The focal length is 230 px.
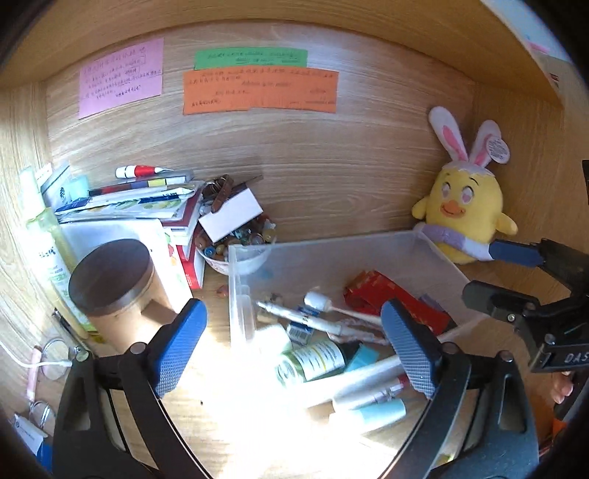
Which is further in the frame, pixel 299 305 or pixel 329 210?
pixel 329 210

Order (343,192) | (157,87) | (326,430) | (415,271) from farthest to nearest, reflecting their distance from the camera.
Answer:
(343,192), (415,271), (157,87), (326,430)

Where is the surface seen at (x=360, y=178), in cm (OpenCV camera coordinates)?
(10.8, -9.9, 35.4)

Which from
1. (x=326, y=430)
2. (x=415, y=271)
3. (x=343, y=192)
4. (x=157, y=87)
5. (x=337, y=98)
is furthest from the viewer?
(x=343, y=192)

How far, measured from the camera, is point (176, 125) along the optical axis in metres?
0.245

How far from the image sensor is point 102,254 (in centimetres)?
15.4

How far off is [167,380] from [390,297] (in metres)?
0.246

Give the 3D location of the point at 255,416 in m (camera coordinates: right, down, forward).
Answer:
(-0.035, 0.161, 0.156)

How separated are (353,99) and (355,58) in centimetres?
6.7

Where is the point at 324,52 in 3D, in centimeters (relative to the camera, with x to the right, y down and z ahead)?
(4.1, -25.3, 22.9)

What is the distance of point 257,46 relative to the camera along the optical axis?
209 millimetres

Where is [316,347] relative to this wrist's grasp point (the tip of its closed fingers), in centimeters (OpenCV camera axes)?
(1.8, 5.6, 4.3)

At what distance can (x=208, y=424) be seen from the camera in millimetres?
142

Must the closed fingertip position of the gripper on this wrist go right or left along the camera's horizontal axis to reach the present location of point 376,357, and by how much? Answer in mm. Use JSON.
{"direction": "right", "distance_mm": 75}

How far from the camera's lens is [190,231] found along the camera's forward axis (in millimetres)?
236

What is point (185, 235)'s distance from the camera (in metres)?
0.223

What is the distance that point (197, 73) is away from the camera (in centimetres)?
21.3

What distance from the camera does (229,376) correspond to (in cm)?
18.8

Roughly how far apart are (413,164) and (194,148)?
36.7 cm

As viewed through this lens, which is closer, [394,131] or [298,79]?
[298,79]

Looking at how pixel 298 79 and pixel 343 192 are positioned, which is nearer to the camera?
pixel 298 79

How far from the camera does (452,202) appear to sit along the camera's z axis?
0.990ft

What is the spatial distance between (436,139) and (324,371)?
1.383ft

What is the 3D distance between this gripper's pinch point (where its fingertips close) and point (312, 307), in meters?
0.126

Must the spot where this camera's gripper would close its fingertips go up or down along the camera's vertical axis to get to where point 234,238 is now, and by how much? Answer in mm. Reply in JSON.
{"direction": "up", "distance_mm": 34}

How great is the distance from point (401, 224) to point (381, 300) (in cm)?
24.3

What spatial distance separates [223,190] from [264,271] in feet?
0.346
